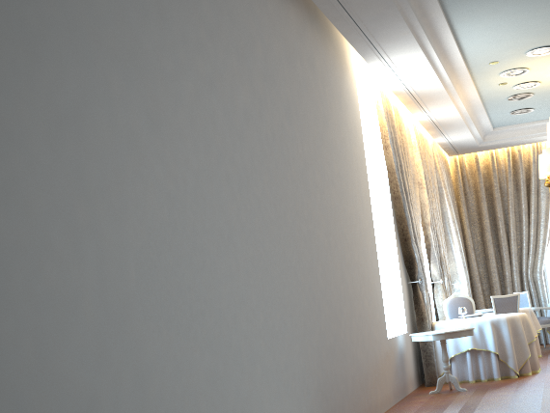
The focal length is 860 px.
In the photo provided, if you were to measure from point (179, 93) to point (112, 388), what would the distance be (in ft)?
6.55

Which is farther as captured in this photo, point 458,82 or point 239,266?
point 458,82

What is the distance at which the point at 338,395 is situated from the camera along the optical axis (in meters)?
7.69

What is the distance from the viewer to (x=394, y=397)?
32.9ft

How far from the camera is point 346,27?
8856 mm

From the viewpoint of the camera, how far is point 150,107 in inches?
190

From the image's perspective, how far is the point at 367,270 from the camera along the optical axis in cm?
960

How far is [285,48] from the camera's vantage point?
25.2 feet

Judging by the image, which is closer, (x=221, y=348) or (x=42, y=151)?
(x=42, y=151)

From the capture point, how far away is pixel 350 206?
30.4 ft

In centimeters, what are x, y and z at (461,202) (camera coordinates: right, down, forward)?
(388, -9, 1763)

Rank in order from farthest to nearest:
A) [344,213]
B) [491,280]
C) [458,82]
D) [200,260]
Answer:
[491,280] → [458,82] → [344,213] → [200,260]

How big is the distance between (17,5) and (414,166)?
397 inches

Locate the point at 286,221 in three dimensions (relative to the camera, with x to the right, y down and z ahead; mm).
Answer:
(91, 122, 6943)

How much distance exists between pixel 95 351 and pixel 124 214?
2.53 ft

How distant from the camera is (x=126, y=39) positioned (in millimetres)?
4671

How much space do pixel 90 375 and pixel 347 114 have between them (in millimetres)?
6473

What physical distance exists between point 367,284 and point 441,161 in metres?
7.41

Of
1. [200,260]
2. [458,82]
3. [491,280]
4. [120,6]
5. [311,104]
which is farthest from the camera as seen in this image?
[491,280]

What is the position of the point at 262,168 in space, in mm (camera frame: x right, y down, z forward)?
(-91, -292, 6575)

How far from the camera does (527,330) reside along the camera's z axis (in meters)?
11.7

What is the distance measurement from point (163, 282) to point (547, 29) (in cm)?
755

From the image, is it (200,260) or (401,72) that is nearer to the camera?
(200,260)
